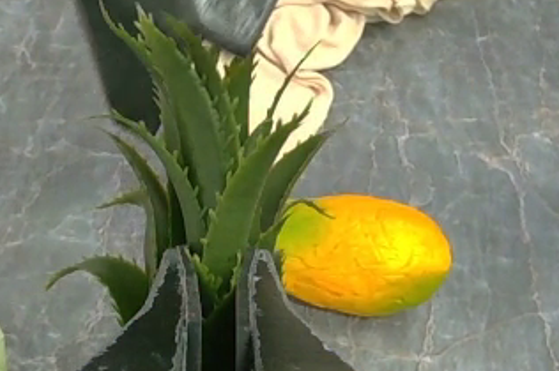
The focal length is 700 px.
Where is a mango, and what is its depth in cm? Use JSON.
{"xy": [367, 257], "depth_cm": 35.0}
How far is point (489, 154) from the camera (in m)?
0.480
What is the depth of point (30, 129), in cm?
46.4
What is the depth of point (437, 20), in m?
0.575
